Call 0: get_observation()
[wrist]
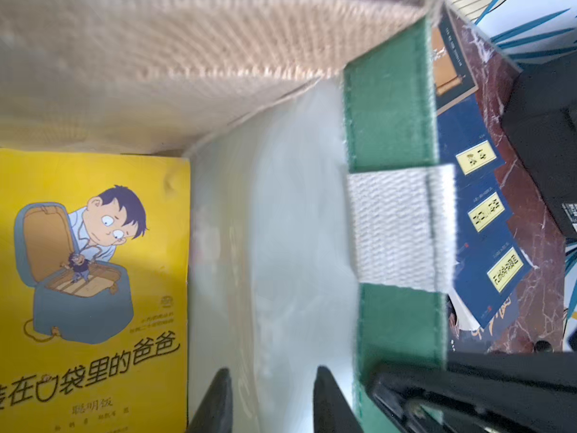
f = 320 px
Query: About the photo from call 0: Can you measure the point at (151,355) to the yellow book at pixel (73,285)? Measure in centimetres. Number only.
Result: 7.6
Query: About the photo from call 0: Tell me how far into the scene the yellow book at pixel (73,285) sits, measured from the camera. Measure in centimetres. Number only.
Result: 21.7
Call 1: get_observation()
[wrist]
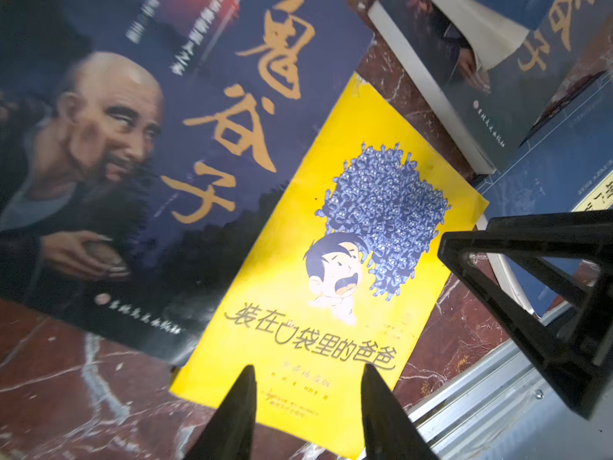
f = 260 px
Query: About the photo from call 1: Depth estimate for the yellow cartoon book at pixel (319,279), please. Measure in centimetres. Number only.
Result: 17.1
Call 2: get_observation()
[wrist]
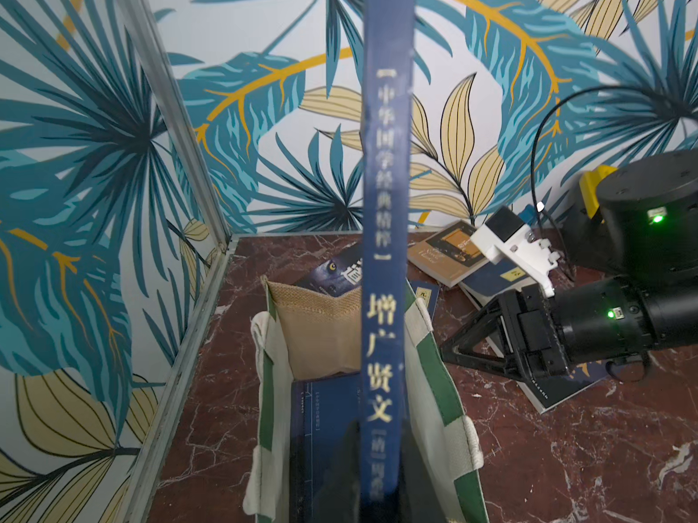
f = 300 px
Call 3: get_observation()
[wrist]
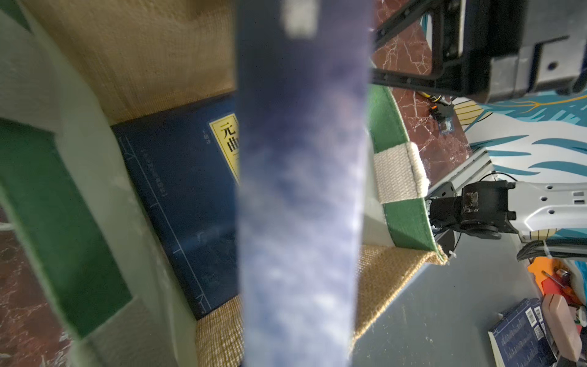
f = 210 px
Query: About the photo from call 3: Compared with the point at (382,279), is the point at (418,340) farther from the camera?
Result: Yes
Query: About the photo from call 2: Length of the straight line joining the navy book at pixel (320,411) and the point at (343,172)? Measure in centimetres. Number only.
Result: 47.9
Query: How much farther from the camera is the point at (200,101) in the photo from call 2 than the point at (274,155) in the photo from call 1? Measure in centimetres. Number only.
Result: 45.5
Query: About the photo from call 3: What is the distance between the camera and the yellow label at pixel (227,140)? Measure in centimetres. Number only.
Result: 23.2
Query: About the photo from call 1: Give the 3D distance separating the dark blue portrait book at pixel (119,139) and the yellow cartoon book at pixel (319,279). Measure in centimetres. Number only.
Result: 13.1
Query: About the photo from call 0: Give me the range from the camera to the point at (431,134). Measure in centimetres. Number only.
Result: 10.1
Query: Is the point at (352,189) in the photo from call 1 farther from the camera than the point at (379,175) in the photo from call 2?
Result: Yes
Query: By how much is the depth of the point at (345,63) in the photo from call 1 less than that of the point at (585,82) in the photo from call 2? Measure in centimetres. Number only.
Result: 43.9
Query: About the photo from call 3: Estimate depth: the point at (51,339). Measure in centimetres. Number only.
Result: 22.3
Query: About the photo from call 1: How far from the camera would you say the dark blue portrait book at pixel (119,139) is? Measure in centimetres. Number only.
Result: 12.5
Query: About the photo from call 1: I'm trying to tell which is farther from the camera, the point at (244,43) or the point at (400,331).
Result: point at (400,331)
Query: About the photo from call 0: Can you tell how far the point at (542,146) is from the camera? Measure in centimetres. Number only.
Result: 58.2
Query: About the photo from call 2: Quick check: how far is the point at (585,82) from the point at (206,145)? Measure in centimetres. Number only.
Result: 80.7
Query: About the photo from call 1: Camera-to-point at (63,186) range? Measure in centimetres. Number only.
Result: 12.1
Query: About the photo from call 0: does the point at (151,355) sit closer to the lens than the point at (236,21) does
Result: No
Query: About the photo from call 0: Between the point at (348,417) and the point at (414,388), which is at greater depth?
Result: point at (414,388)
